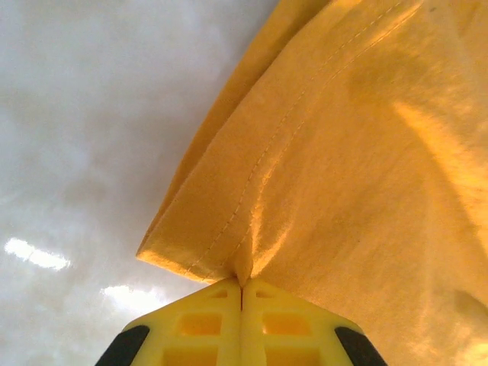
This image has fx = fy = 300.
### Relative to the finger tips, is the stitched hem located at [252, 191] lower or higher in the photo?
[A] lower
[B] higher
[B] higher

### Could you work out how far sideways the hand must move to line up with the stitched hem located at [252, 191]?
Right by 4 mm

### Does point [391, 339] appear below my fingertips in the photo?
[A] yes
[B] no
[A] yes

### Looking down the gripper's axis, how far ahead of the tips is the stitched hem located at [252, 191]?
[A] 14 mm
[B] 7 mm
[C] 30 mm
[C] 30 mm

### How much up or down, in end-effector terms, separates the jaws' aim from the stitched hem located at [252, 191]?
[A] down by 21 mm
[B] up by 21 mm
[B] up by 21 mm

